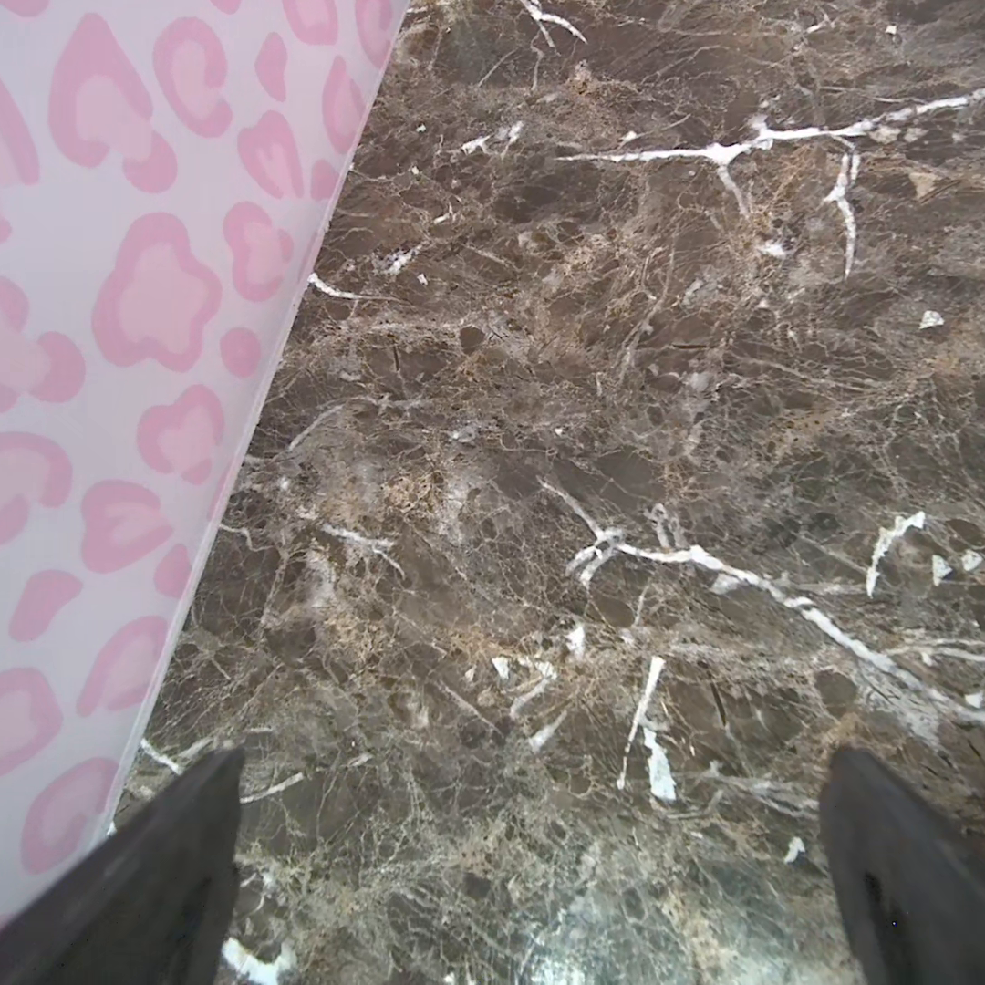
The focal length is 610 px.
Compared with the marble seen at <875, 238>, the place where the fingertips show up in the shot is lower.
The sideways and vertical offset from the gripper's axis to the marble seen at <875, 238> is 17.8 centimeters to the right and 3.0 centimeters up.
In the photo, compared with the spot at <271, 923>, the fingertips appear higher.
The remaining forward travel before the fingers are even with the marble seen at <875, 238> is 26.3 centimeters.
